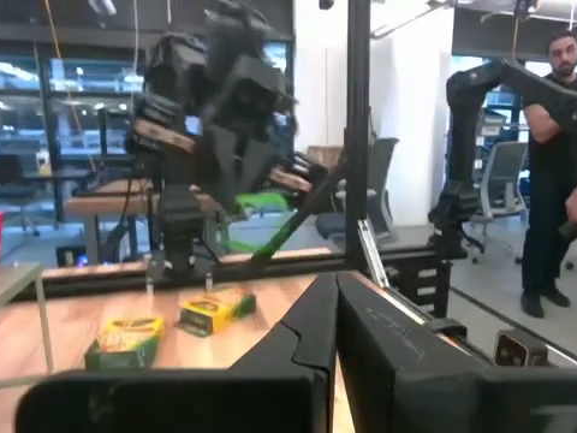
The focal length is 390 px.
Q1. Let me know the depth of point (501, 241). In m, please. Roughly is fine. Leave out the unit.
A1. 4.0

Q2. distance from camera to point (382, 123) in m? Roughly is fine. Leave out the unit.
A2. 3.9

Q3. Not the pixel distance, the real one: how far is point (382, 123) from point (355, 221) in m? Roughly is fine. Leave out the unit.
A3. 3.4

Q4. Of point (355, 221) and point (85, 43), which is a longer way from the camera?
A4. point (85, 43)

